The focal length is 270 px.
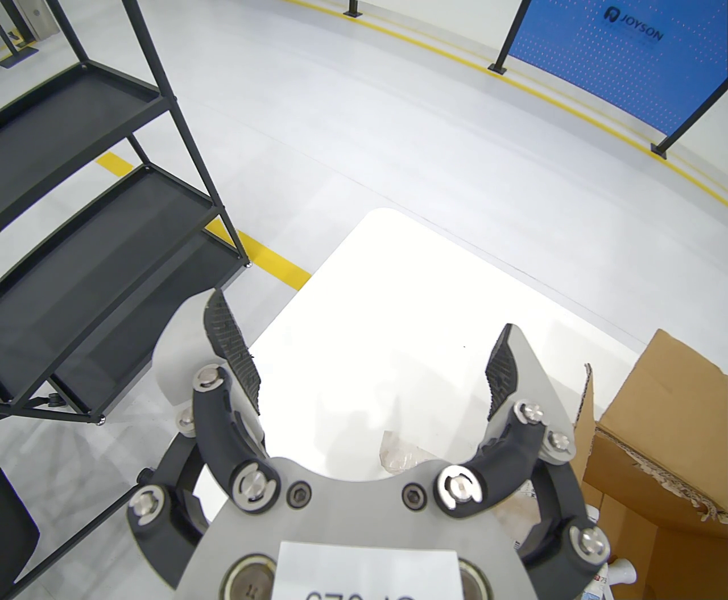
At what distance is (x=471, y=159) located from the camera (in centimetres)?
156.7

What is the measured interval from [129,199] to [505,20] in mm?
2723

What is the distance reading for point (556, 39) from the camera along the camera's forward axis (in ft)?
5.65

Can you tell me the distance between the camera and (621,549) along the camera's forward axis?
34.2 cm

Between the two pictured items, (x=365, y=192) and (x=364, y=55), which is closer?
(x=365, y=192)

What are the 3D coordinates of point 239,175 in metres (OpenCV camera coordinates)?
(-0.576, -0.671, 1.370)

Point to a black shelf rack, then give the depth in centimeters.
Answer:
[85,274], 74.9 centimeters

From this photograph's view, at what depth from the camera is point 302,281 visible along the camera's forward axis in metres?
1.15

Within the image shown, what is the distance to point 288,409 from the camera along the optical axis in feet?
1.28

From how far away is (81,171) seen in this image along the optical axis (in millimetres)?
1328

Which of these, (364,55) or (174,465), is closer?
(174,465)

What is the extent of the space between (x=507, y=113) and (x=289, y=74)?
1.51 meters

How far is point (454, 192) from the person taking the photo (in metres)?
1.45

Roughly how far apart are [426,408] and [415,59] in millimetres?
2585

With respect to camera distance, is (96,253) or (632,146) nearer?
(96,253)

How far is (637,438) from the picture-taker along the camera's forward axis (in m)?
0.26

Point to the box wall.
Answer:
(654, 433)

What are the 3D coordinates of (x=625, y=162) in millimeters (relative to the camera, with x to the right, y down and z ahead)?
(1909, -1004, 1732)

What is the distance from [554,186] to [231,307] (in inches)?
74.16
